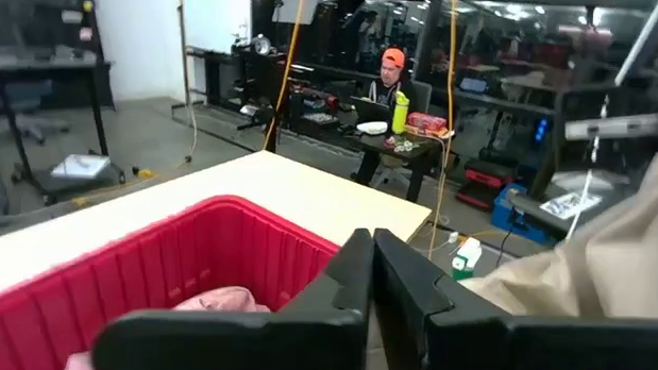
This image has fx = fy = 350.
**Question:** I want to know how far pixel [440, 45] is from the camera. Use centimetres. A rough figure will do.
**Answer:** 329

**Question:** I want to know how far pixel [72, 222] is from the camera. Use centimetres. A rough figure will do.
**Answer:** 88

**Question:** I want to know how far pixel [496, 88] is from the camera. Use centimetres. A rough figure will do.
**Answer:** 337

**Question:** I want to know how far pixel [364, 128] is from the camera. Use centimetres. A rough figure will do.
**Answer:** 229

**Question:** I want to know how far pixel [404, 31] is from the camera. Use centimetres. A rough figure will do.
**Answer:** 345

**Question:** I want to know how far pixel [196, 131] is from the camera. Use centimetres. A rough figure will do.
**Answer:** 406

